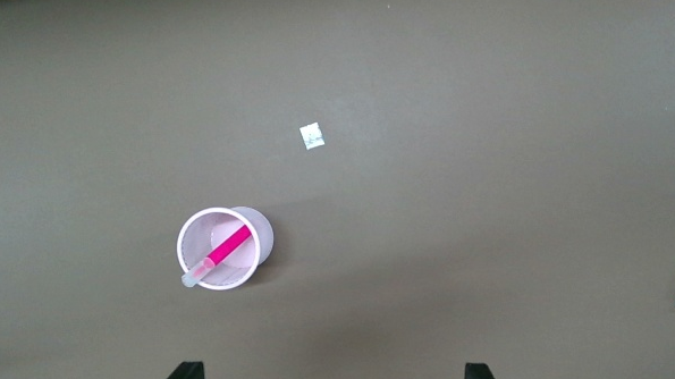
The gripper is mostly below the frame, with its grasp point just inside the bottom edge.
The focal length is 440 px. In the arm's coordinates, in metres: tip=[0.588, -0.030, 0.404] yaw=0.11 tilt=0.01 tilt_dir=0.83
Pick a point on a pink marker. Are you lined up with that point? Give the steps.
Pink marker: pixel (230, 244)
Where the gripper would land: (353, 230)
Offset right in the image ≈ -0.142 m
Offset up in the image ≈ -0.006 m
Image right, in the arm's axes = (cos(yaw), sin(yaw)) = (cos(0.11), sin(0.11)) = (0.994, 0.110)
Image up, in the arm's axes = (-sin(yaw), cos(yaw)) = (-0.110, 0.994)
Move = offset right × image right + offset up × image up = -0.142 × (0.994, 0.110) + (-0.006) × (-0.110, 0.994) = (-0.140, -0.022) m
Goal = tip + move = (0.588, -0.030) + (-0.140, -0.022) = (0.448, -0.052) m
Distance to move = √((-0.140)² + (-0.022)²) = 0.142 m
Lined up (within 0.02 m)? 0.142 ≥ 0.02, so no
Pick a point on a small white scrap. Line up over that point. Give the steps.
Small white scrap: pixel (311, 133)
Where the gripper would land: (353, 230)
Offset right in the image ≈ -0.052 m
Offset up in the image ≈ 0.124 m
Image right, in the arm's axes = (cos(yaw), sin(yaw)) = (cos(0.11), sin(0.11)) = (0.994, 0.110)
Image up, in the arm's axes = (-sin(yaw), cos(yaw)) = (-0.110, 0.994)
Move = offset right × image right + offset up × image up = -0.052 × (0.994, 0.110) + 0.124 × (-0.110, 0.994) = (-0.065, 0.118) m
Goal = tip + move = (0.588, -0.030) + (-0.065, 0.118) = (0.523, 0.088) m
Distance to move = √((-0.065)² + 0.118²) = 0.135 m
Already lined up (within 0.02 m)? 0.135 ≥ 0.02, so no
